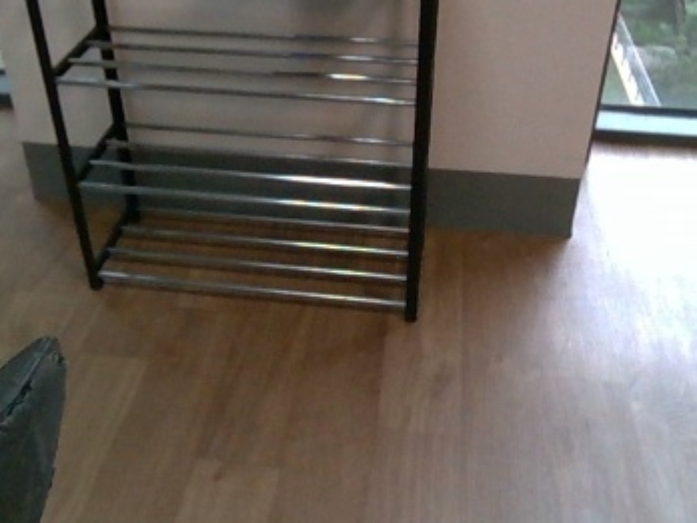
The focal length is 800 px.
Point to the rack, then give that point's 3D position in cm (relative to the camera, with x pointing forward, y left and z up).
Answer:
[423, 99], at (98.6, -9.4, 20.3)

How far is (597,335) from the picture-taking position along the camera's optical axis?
3.664ft

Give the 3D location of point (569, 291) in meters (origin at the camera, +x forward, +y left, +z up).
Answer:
(1.190, -0.325, -0.042)

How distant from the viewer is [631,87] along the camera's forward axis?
1.52m

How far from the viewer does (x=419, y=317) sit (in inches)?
45.06

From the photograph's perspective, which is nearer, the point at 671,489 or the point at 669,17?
the point at 671,489

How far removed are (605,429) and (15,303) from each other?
2.771 feet

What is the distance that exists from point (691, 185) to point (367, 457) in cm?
82.1

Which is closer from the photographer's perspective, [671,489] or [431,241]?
[671,489]

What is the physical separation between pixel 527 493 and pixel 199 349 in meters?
0.46

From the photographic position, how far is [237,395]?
40.89 inches

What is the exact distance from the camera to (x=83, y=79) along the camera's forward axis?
1203mm

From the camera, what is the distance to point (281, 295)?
1176 mm

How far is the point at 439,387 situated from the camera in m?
1.04

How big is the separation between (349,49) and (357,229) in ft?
0.98

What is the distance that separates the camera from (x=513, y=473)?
3.094ft

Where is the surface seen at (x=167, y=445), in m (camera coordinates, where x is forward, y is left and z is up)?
(0.976, 0.218, -0.220)
